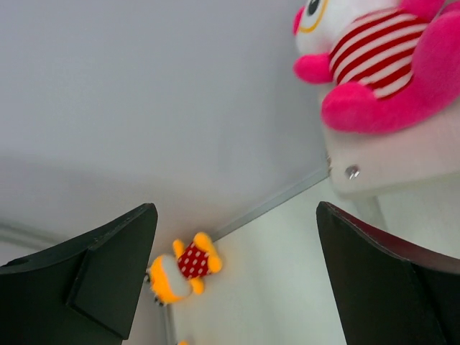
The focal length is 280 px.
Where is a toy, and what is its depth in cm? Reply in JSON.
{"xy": [173, 277], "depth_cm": 64.3}
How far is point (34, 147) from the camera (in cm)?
41.9
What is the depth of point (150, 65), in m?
0.379
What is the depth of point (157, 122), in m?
0.448
